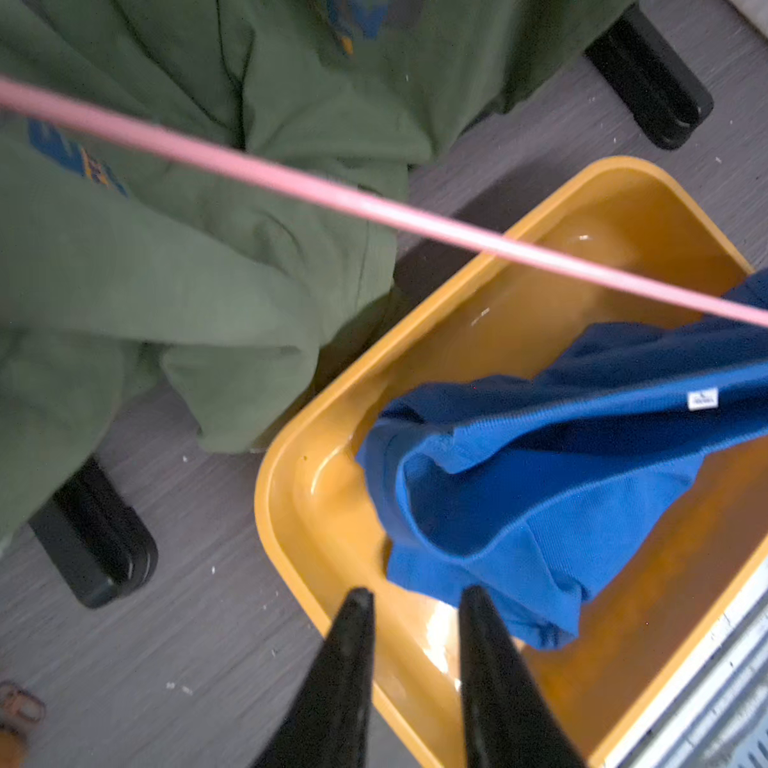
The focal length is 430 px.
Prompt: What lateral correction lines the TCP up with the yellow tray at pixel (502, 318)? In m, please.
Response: right: 0.073 meters

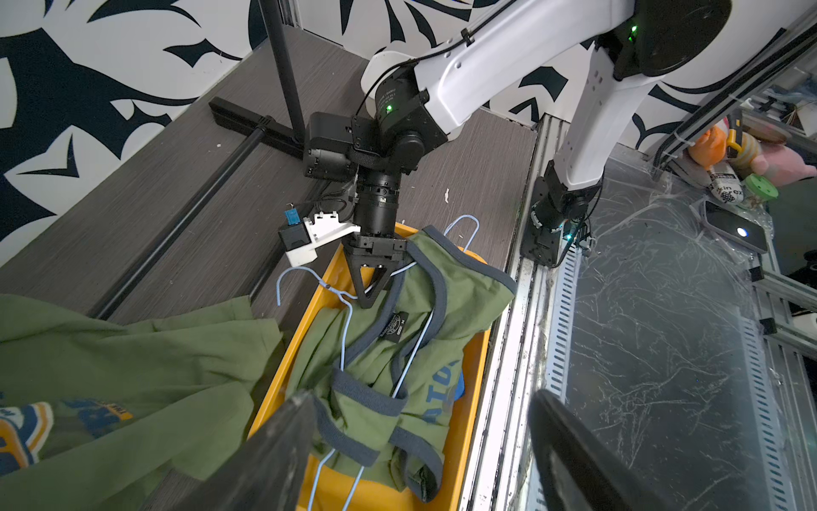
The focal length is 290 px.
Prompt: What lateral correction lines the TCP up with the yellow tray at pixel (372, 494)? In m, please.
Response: left: 0.056 meters

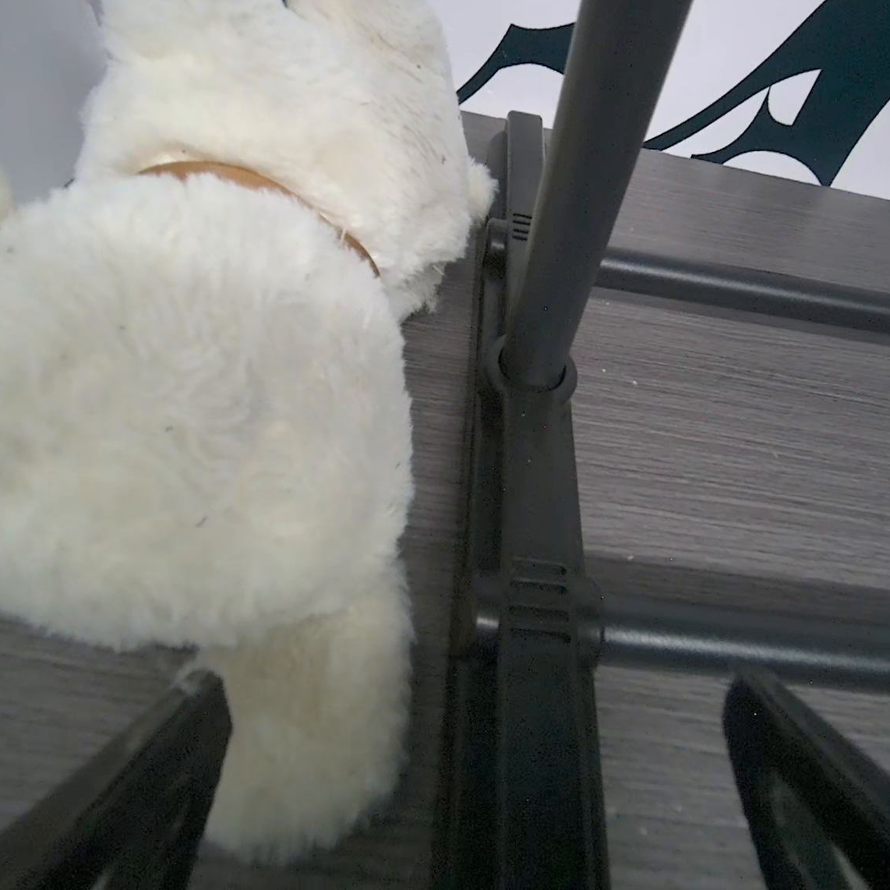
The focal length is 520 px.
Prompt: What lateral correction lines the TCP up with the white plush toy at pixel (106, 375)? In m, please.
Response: left: 0.063 meters

